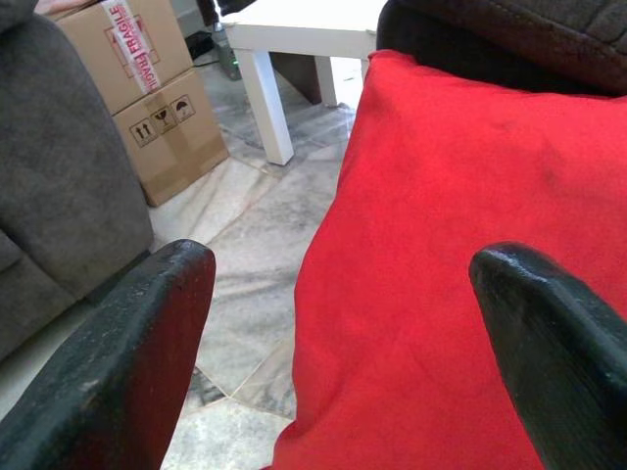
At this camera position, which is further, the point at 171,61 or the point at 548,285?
the point at 171,61

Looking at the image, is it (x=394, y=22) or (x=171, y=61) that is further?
(x=171, y=61)

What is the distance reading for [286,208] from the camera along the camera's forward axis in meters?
0.875

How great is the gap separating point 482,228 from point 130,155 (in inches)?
31.24

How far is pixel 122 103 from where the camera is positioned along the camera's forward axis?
2.620ft

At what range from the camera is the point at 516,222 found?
0.772ft

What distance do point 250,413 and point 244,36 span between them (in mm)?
667

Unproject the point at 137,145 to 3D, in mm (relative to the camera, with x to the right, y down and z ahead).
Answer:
(-378, -189, 848)

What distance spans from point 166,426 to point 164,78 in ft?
2.950

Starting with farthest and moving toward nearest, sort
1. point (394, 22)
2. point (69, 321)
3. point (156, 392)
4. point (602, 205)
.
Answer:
point (69, 321), point (394, 22), point (602, 205), point (156, 392)

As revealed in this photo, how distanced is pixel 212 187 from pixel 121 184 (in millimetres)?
314

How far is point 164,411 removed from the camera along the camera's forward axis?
0.070m

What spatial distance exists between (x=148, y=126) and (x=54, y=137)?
30.7cm

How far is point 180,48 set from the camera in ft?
2.781

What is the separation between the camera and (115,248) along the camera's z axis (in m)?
0.694

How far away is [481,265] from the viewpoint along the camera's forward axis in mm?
96

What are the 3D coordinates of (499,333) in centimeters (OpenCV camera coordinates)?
(4.1, 2.2, 8.7)

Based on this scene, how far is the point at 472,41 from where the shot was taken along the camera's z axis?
0.292 metres

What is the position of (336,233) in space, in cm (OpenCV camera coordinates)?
(1.8, 0.0, 32.9)

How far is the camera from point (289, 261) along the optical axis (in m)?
0.780

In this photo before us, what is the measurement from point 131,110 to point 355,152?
0.664 meters

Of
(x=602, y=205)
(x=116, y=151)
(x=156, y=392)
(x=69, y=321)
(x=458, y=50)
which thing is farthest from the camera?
(x=69, y=321)

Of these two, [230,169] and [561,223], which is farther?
[230,169]
